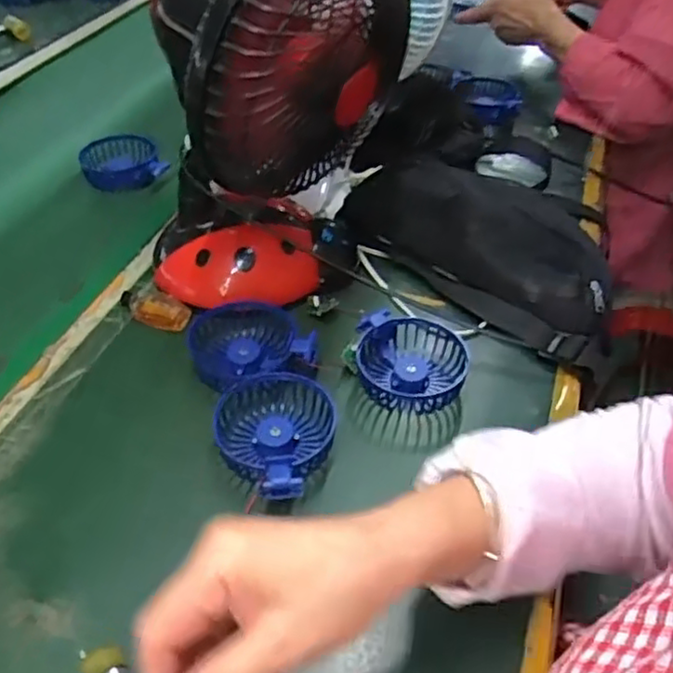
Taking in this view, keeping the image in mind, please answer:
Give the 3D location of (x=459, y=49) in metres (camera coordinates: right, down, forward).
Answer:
(0.167, -0.390, 0.935)

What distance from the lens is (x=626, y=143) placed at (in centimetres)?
76.5

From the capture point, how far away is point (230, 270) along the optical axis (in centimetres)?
61.2

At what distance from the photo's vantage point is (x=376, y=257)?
67.5cm

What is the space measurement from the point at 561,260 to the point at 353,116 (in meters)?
0.225

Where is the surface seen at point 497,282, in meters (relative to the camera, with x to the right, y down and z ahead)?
(0.142, -0.048, 0.607)

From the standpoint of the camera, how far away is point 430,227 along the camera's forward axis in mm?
654

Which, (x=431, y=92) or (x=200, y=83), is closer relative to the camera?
(x=200, y=83)

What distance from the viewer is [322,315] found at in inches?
23.89

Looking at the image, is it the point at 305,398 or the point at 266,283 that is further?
the point at 266,283

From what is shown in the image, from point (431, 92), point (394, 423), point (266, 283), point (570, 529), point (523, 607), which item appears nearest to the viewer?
point (570, 529)

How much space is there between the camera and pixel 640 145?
0.758 metres

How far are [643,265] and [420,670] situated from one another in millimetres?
645

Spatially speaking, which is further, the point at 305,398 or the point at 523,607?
the point at 305,398

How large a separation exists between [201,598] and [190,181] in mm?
391

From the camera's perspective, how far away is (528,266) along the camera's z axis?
1.971 feet

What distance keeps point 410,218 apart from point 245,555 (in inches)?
17.71

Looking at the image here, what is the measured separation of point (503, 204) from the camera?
2.083ft

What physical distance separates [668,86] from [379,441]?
484mm

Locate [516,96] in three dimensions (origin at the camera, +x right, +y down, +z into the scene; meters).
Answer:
(0.214, -0.286, 0.818)

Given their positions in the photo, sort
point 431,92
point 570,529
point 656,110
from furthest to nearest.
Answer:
point 431,92 → point 656,110 → point 570,529

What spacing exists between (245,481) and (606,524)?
239 millimetres

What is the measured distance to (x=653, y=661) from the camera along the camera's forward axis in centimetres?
27.7
